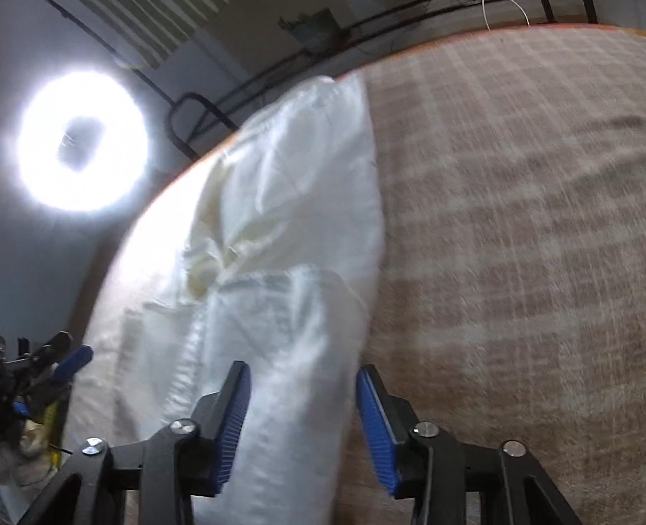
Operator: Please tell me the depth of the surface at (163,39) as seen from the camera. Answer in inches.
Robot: 28.9 inches
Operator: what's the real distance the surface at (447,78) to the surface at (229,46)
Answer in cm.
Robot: 132.0 centimetres
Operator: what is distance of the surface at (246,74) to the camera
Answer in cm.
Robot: 126.6 centimetres
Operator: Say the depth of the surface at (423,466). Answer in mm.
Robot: 65 millimetres
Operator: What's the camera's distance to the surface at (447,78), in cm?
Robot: 24.9 centimetres
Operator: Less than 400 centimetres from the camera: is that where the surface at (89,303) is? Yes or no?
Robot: Yes
